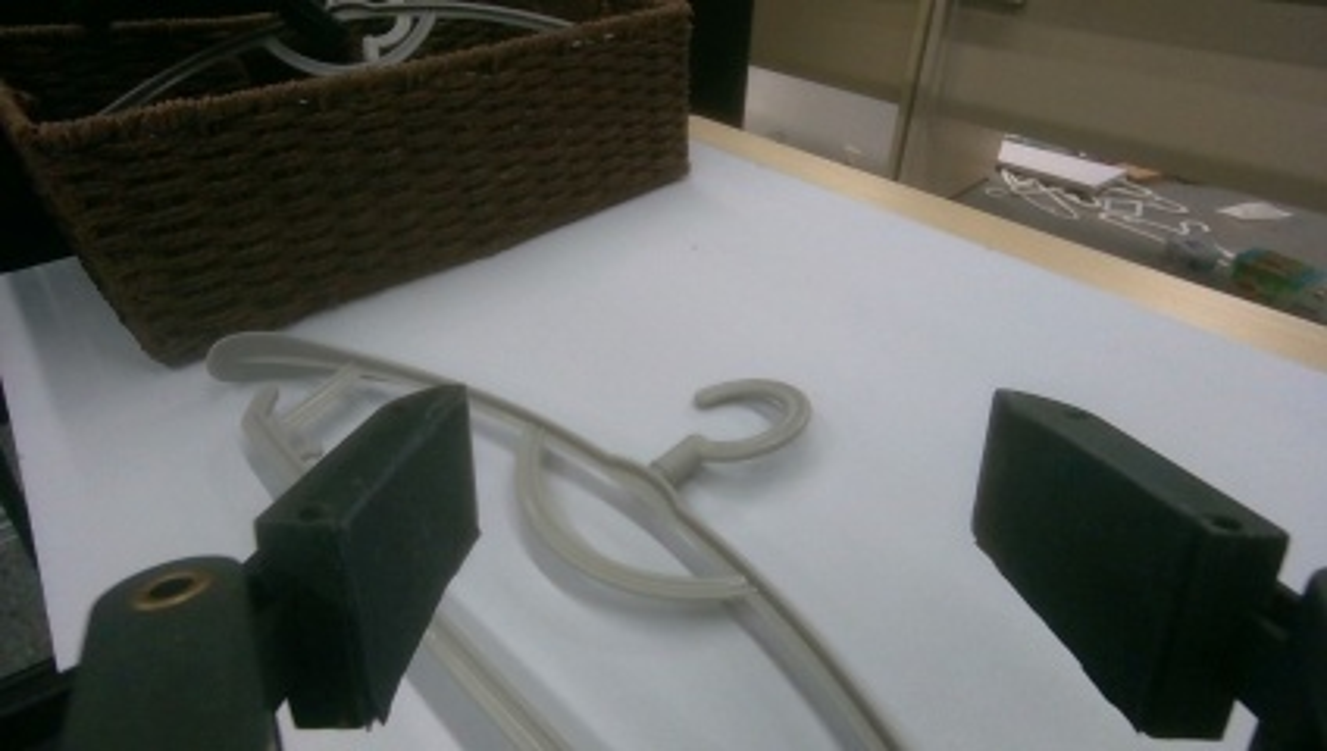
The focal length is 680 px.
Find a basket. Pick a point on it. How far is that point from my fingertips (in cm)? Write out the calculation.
Where the fingertips would meet: pixel (716, 415), depth ≈ 11.2 cm
Basket: pixel (389, 173), depth ≈ 37.6 cm
Forward = object depth − fingertip depth = 37.6 − 11.2 = 26.4 cm
Right of the fingertips ≈ -16.0 cm
Down from the fingertips ≈ -11.9 cm
Total distance = √(forward² + right² + down²) = √(26.4² + (-16.0)² + (-11.9)²) = 33.1 cm
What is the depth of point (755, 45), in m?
1.842
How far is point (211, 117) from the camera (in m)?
0.311
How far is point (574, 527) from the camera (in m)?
0.270
